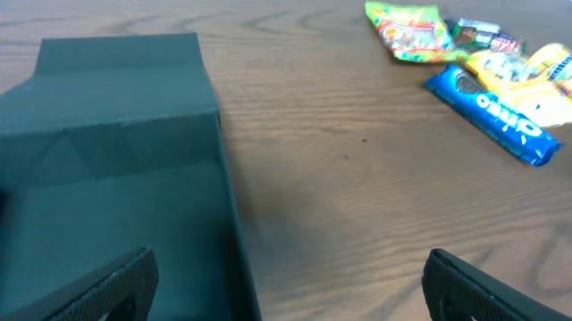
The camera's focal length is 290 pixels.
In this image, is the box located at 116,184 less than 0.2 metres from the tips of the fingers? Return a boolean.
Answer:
false
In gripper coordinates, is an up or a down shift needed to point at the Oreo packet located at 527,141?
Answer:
down
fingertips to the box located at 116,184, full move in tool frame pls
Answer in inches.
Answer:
6.5 inches left, 2.8 inches down, 6.7 inches forward
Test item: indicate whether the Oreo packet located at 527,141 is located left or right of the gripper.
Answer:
right
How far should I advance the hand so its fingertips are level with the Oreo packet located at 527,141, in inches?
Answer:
10.5 inches
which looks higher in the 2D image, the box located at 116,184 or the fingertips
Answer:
the box located at 116,184
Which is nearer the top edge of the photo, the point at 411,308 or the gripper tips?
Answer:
the gripper tips
